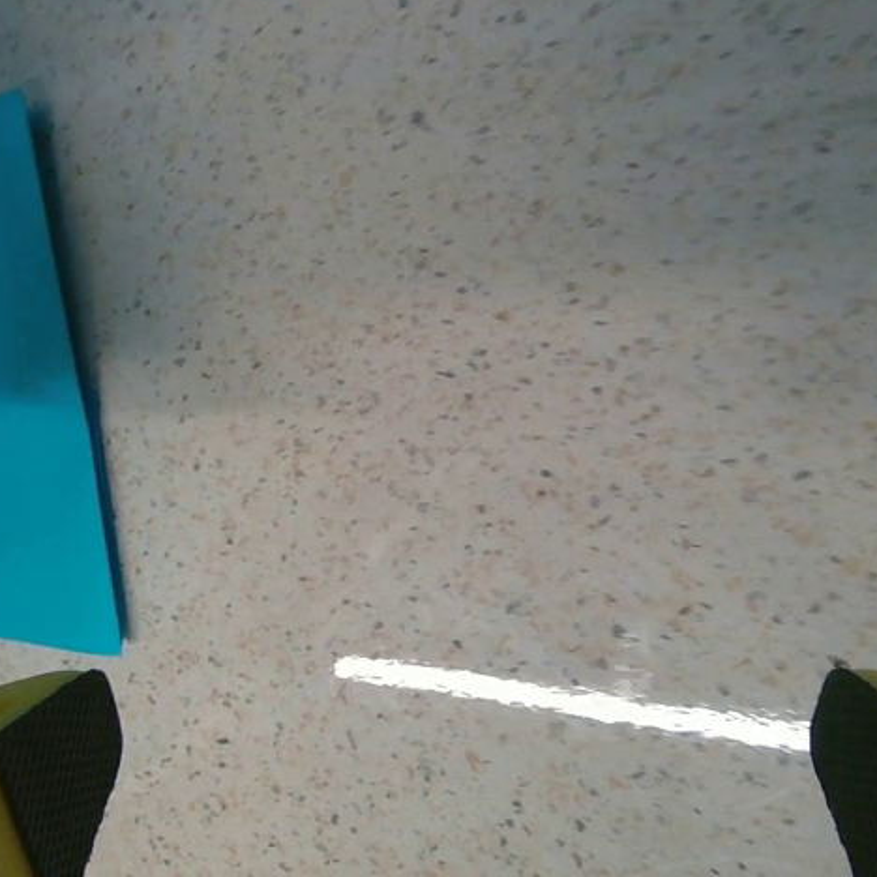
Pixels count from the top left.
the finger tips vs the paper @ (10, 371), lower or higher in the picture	lower
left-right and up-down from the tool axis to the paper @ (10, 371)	17cm to the left, 3cm down
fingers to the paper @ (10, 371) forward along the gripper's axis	19cm
